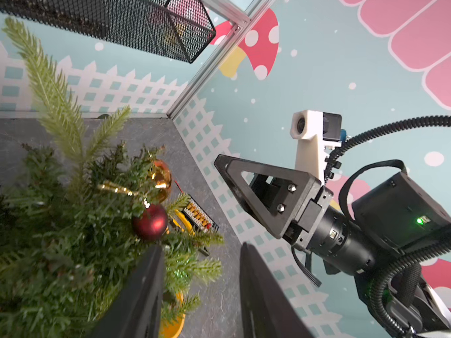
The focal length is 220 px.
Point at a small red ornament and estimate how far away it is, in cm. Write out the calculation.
Location: (150, 224)
Opposite edges: (137, 234), (166, 212)
Apparent span = √((166 − 137)² + (234 − 212)²) = 36 px
Physical span ≈ 2.5 cm
Distance from the camera = focal length × physical span ÷ apparent span = 220 × 2.5 ÷ 36 = 15.3 cm
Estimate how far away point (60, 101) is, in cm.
17.6
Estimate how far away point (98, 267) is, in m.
0.150
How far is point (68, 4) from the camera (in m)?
0.243
